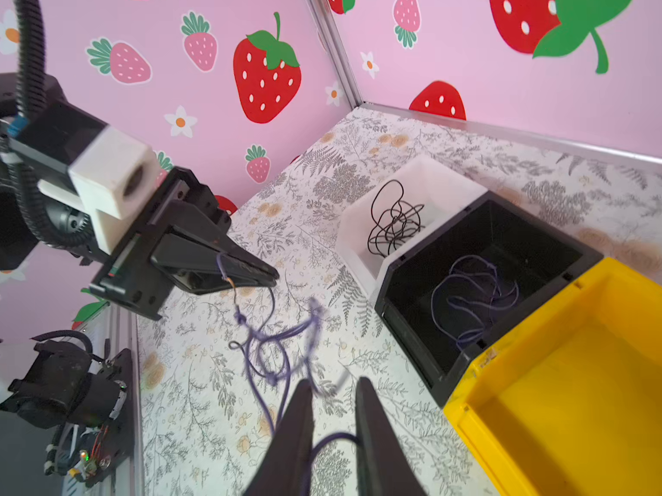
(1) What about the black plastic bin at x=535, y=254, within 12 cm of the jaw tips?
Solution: no
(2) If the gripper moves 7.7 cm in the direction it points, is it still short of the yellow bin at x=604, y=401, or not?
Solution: yes
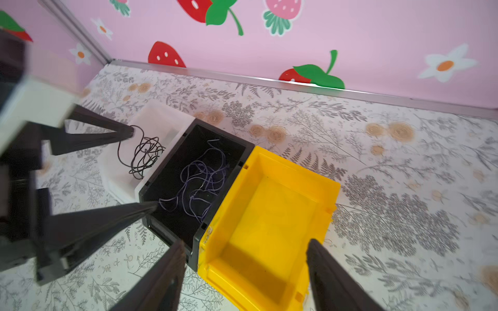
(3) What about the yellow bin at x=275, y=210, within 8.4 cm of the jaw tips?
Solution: no
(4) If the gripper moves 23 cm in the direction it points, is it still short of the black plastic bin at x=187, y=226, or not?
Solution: no
